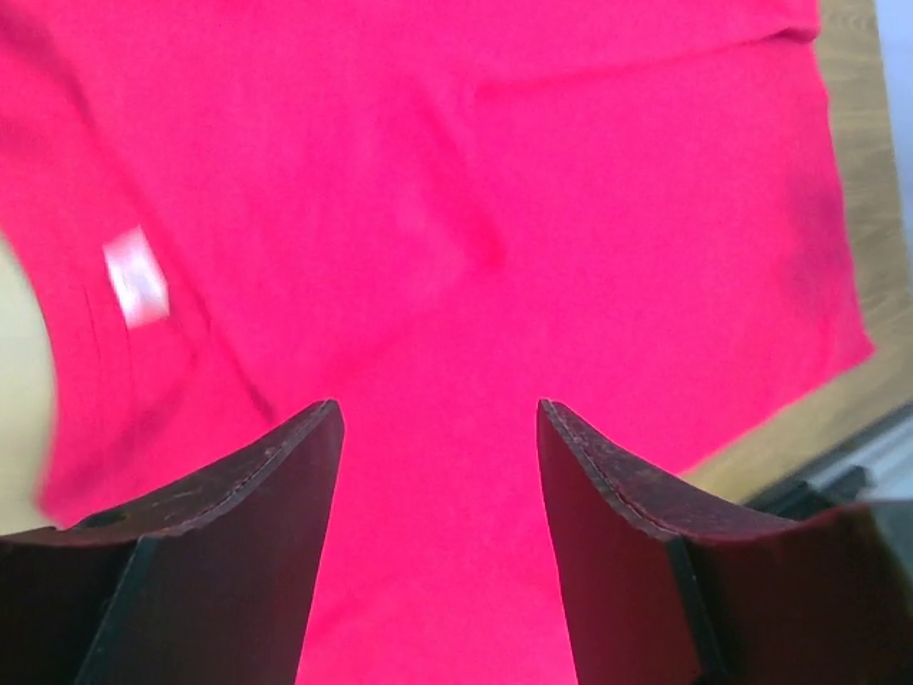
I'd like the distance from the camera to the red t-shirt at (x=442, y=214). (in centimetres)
31.1 centimetres

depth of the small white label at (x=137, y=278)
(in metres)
0.233 metres

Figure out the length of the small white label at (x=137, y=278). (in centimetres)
3.7 centimetres

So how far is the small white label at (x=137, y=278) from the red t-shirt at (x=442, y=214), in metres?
0.155 metres

